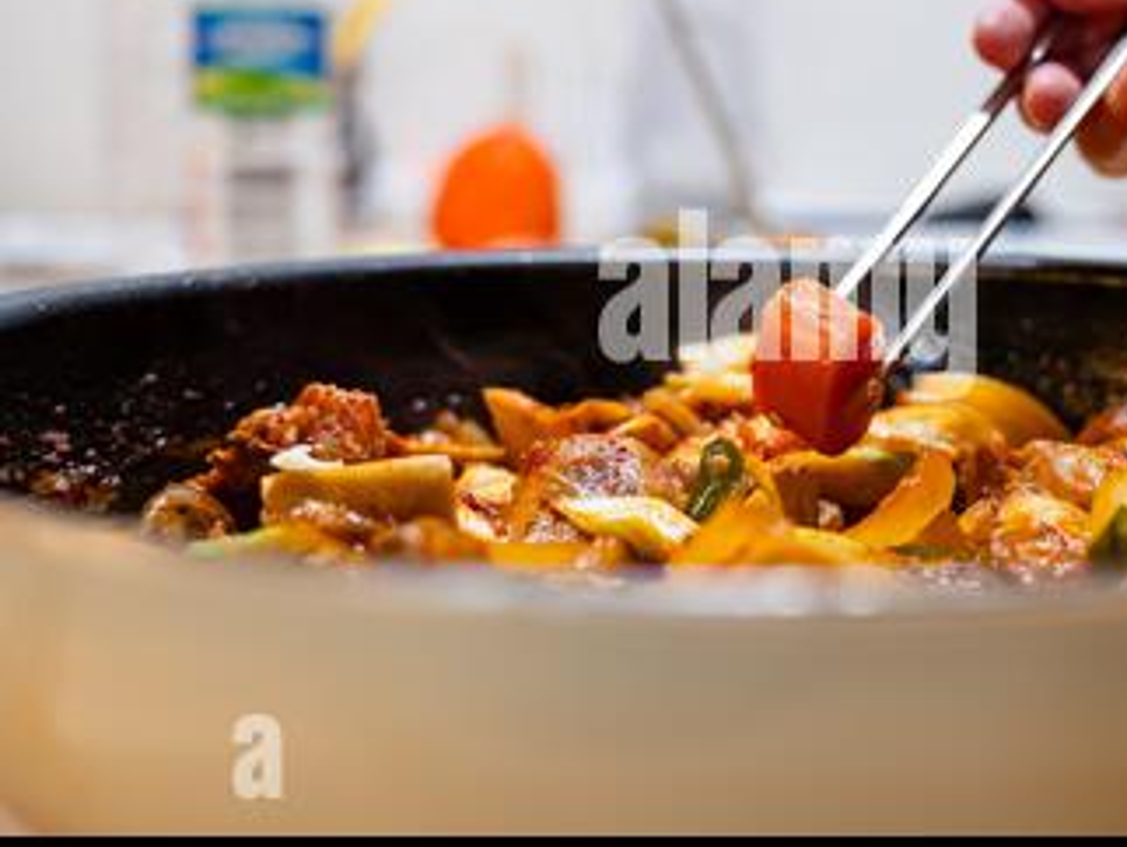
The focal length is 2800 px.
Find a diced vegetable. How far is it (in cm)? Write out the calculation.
Pixel: (365, 488)
Edges: (264, 495), (453, 484)
Span in pixels = sqrt((453 - 264)^2 + (495 - 484)^2) = 189 px
Actual span ≈ 3.4 cm
Depth = focal length * actual span / span in pixels = 2800 * 3.4 / 189 = 50.4 cm
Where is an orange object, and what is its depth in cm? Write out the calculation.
Pixel: (817, 365)
Edges: (796, 281), (841, 449)
Span in pixels = sqrt((841 - 796)^2 + (449 - 281)^2) = 174 px
Actual span ≈ 3.4 cm
Depth = focal length * actual span / span in pixels = 2800 * 3.4 / 174 = 54.7 cm
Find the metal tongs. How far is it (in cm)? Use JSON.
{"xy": [967, 148], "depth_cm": 60.5}
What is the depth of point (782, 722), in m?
0.369
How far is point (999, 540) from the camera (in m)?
0.515
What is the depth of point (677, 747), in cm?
37.2
